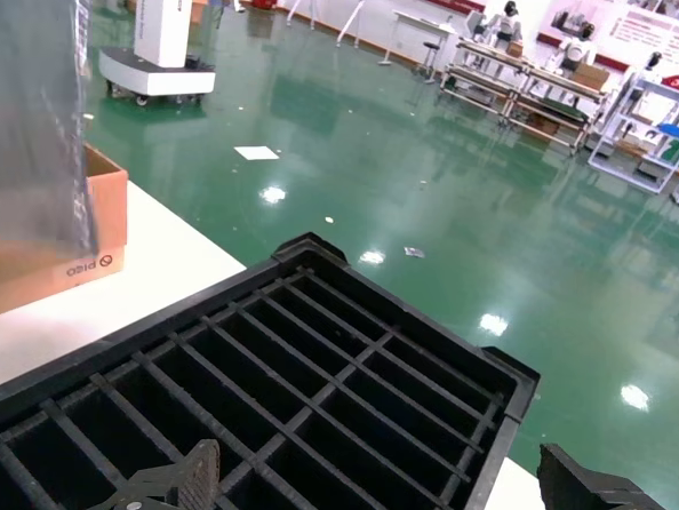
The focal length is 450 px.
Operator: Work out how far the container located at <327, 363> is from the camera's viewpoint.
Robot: Roughly 48.1 centimeters from the viewpoint.
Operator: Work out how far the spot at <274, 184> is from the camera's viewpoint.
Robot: Roughly 262.2 centimeters from the viewpoint.
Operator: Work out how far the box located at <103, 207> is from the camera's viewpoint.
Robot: Roughly 59.1 centimeters from the viewpoint.
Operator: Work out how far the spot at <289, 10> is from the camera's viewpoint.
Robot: Roughly 693.6 centimeters from the viewpoint.
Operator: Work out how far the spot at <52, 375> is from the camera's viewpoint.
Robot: Roughly 34.2 centimeters from the viewpoint.
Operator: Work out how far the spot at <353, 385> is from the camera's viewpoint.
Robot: Roughly 46.8 centimeters from the viewpoint.
